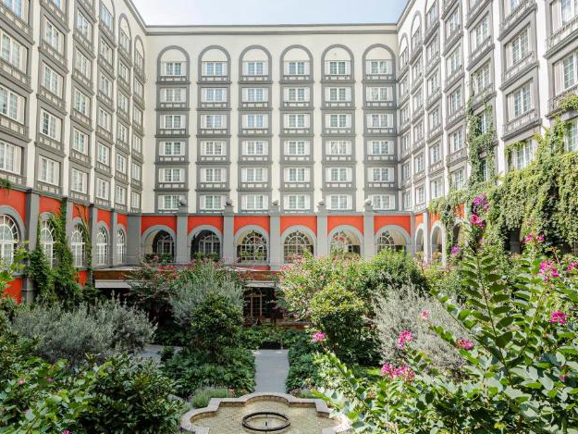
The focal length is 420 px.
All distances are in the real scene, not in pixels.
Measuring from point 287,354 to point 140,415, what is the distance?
12842 millimetres

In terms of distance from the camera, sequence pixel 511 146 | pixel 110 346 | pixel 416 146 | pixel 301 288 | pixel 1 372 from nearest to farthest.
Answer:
pixel 1 372 → pixel 110 346 → pixel 301 288 → pixel 511 146 → pixel 416 146

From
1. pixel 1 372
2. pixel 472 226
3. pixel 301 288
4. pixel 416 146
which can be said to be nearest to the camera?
pixel 472 226

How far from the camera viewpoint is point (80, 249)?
78.0 ft

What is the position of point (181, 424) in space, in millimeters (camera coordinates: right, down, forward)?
(-2565, 4914, 9722)

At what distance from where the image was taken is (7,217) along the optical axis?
1792 cm

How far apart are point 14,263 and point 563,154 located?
62.0 feet

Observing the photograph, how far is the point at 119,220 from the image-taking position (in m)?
30.0

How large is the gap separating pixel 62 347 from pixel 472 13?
85.4ft

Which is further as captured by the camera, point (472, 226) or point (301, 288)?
point (301, 288)

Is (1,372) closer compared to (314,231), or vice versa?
(1,372)

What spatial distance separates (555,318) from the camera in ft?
10.0

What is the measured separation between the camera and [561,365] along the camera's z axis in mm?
2370

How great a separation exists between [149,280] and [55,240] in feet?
18.5

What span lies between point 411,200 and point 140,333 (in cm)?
2502

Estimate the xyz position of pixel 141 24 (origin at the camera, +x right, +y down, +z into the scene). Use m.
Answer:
(-12.45, -16.11, 34.27)

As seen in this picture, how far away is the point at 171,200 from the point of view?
35198 mm

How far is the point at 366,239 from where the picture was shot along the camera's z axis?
108 feet

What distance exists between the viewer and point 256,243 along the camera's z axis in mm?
33897

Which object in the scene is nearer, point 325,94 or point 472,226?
point 472,226

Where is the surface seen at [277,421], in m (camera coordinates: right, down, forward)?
(-0.30, 5.10, 10.35)

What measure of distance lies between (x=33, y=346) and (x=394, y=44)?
36445 millimetres

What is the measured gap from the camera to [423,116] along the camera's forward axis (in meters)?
31.3
